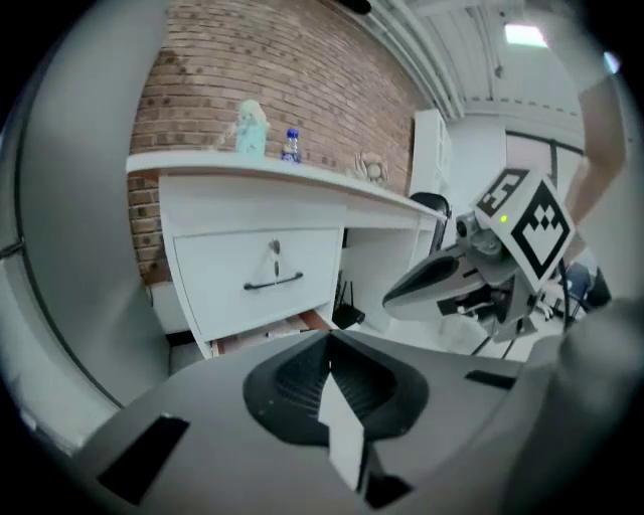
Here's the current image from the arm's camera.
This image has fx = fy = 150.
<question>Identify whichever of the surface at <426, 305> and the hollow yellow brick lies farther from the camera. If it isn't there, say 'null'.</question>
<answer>null</answer>
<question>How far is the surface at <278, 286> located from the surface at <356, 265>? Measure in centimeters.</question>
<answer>around 73.5 centimetres</answer>
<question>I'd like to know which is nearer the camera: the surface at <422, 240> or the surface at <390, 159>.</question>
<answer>the surface at <422, 240></answer>
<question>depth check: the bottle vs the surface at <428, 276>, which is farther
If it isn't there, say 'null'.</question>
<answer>the bottle</answer>
